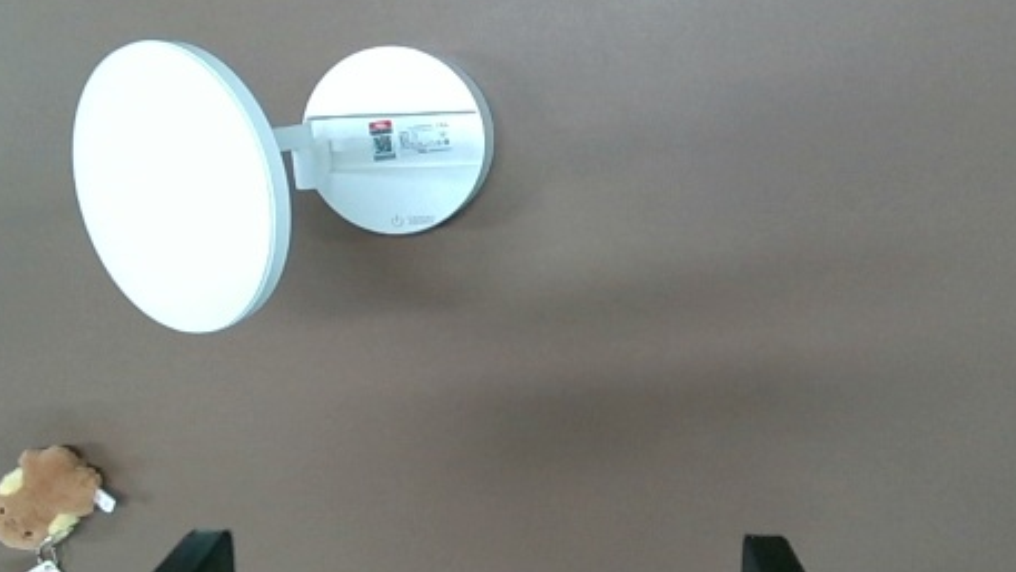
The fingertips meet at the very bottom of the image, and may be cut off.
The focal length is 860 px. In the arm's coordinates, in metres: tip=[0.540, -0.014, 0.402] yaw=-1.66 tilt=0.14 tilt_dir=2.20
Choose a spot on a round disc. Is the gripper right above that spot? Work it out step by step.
Round disc: at (178, 174)
Going straight down, the gripper lands at: (596, 210)
Offset right in the picture ≈ -0.151 m
Offset up in the picture ≈ 0.053 m
Picture right, in the arm's axes = (cos(yaw), sin(yaw)) = (cos(-1.66), sin(-1.66)) = (-0.089, -0.996)
Picture up, in the arm's axes = (-sin(yaw), cos(yaw)) = (0.996, -0.089)
Move = offset right · picture right + offset up · picture up = -0.151 · (-0.089, -0.996) + 0.053 · (0.996, -0.089) = (0.066, 0.146) m
New position = tip + move = (0.540, -0.014) + (0.066, 0.146) = (0.606, 0.132) m
Distance to move = √(0.066² + 0.146²) = 0.160 m
Lined up (within 0.02 m)? 0.160 ≥ 0.02, so no
